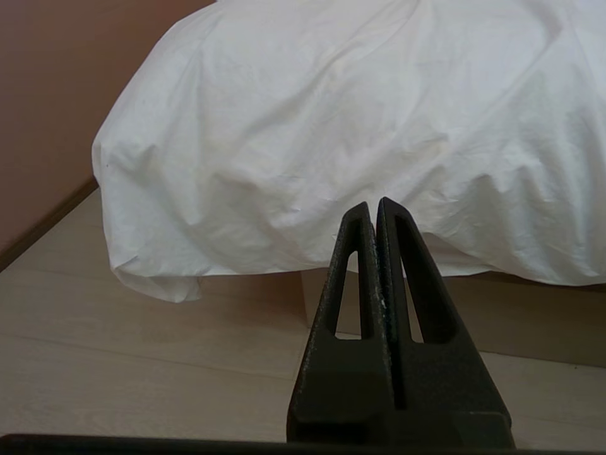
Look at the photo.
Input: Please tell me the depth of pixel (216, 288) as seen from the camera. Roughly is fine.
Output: Pixel (216, 288) sits about 106 cm away.
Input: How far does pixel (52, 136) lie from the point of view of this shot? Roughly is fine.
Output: Looks like 132 cm.
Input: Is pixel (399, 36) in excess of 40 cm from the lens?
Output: yes
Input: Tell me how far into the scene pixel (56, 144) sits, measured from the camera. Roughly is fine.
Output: About 133 cm.
